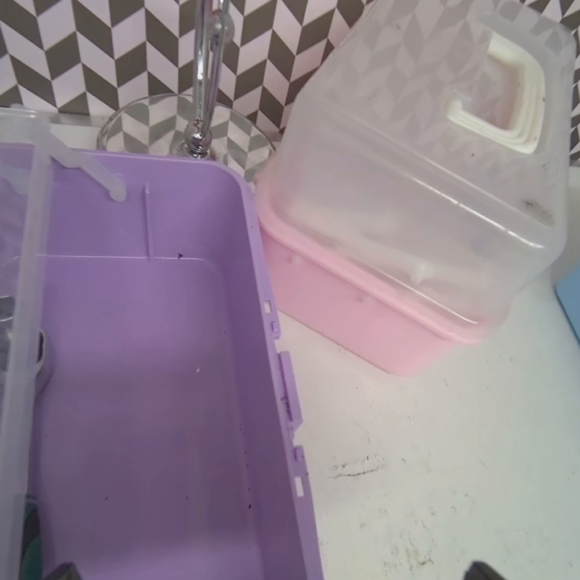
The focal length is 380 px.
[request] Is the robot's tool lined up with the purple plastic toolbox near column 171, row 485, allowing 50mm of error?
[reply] No.
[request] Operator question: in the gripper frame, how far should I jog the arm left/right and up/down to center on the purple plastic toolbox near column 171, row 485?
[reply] Shift 41mm to the left and 72mm down.
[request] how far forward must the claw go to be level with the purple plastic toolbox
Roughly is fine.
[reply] Looks like 96mm.
